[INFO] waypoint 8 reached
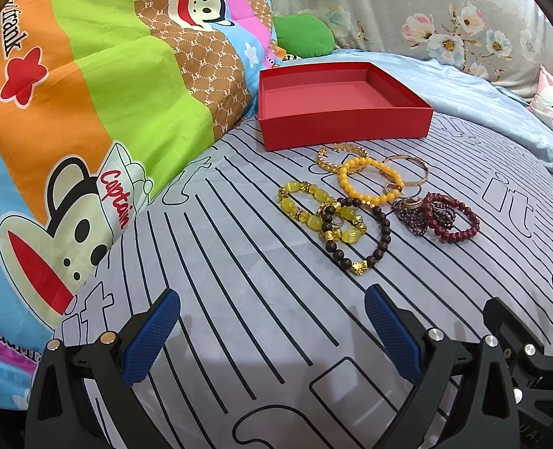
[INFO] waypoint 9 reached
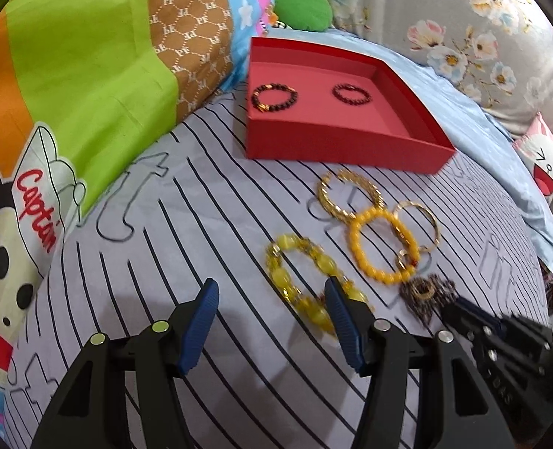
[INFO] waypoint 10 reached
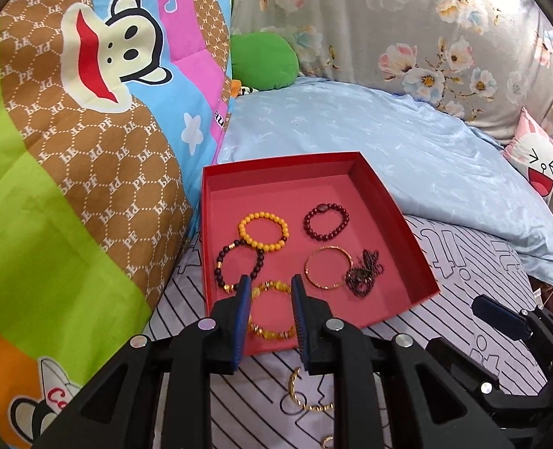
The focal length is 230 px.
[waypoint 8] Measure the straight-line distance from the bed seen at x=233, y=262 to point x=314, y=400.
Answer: Approx. 11 cm.
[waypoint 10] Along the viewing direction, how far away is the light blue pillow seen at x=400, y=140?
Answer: Approx. 51 cm.
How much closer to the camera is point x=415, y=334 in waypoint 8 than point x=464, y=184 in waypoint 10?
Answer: 33 cm.
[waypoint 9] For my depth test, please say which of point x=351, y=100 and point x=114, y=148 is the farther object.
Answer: Point x=351, y=100.
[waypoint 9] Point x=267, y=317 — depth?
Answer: Approx. 13 cm.
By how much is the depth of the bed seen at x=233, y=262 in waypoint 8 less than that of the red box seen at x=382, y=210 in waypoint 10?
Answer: 13 cm.
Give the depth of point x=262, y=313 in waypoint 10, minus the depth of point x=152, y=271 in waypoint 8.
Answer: 7 cm.
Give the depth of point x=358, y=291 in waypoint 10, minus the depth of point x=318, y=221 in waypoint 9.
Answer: 7 cm.
